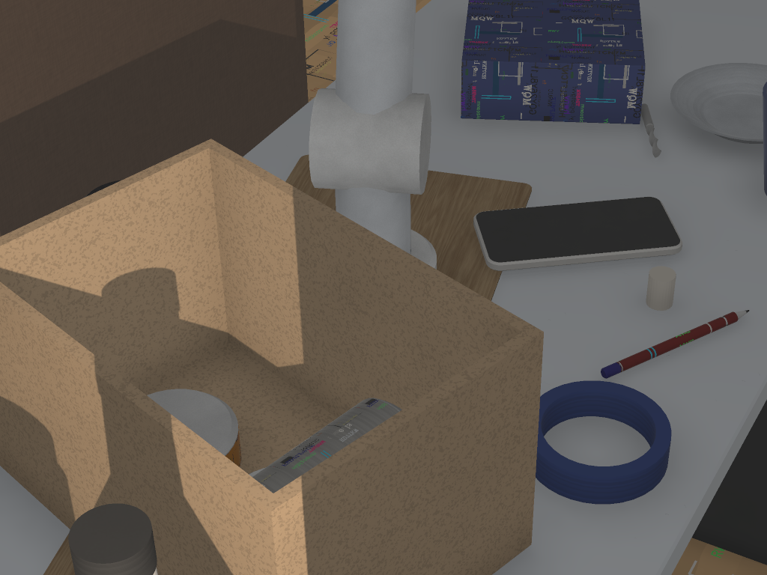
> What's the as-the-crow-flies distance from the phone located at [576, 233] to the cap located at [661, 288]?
0.105m
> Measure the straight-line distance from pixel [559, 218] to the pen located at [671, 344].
0.175m
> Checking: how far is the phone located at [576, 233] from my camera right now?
1.199m
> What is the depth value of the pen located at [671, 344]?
1.088m
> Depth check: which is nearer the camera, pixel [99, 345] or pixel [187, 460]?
pixel [187, 460]
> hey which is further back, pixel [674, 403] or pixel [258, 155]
pixel [258, 155]
